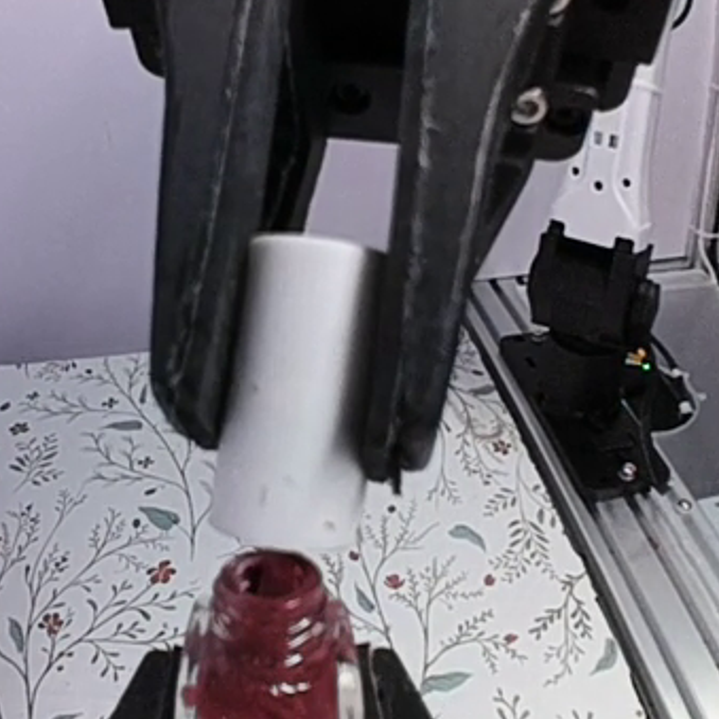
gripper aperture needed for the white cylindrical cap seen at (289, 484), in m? 0.013 m
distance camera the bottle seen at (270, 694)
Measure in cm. 7.1 cm
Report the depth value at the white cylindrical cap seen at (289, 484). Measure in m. 0.067 m
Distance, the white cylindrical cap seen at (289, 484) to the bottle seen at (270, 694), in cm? 2.6 cm
